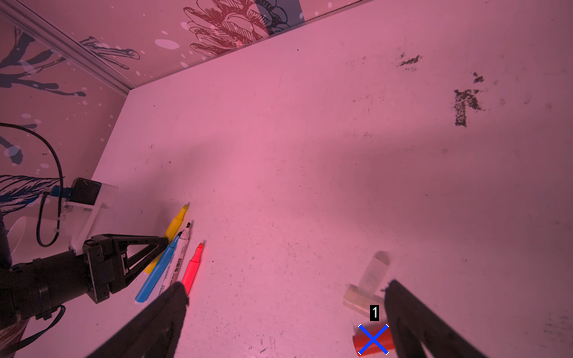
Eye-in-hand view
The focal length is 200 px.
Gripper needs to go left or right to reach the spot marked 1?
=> right
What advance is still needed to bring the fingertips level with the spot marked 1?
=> 4.2 centimeters
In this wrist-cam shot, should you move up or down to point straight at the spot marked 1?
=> down
